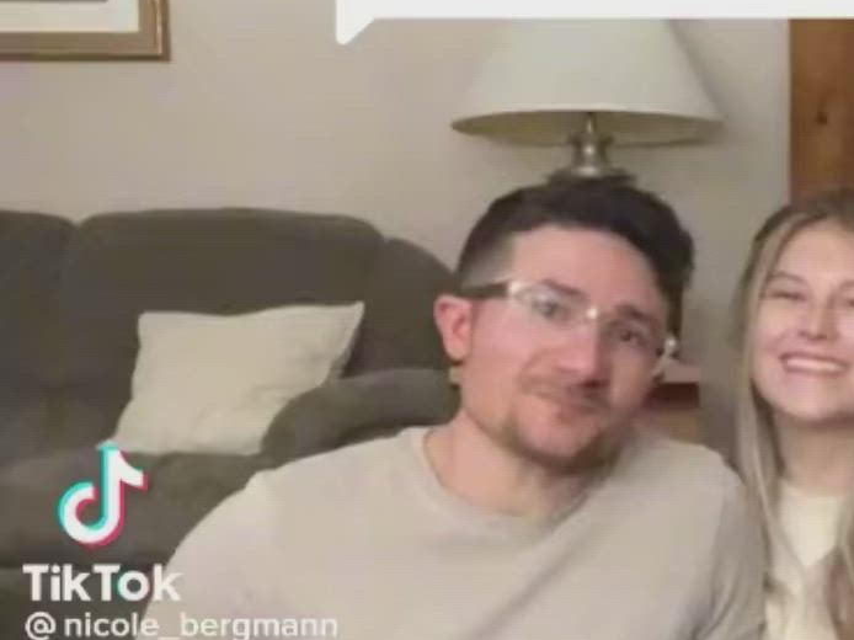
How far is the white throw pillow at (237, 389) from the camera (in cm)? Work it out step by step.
Opposite edges: (115, 443), (363, 305)
Real size ~ 35.6 cm
Size in the image = sqrt((363 - 115)**2 + (443 - 305)**2) = 284 px
Focal length ~ 1970 px
Depth = focal length * real size / size in the image = 1970 * 35.6 / 284 = 246.9 cm
